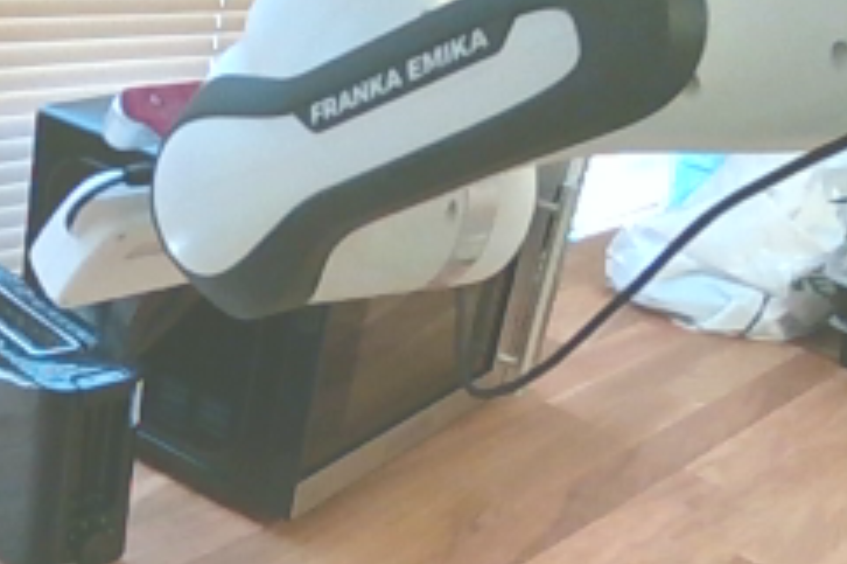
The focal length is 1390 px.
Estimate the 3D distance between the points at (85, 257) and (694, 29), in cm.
35.0
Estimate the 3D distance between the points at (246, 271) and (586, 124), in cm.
15.5
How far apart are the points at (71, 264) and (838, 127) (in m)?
0.38
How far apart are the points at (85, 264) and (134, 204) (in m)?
0.04
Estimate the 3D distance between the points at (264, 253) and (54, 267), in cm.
19.9
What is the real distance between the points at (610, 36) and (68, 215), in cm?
32.6
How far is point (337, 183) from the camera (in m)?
0.52
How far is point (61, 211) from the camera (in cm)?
70.5
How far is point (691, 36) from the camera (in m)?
0.43
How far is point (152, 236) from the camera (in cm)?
71.3
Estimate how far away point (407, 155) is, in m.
0.49
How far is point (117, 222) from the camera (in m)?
0.69
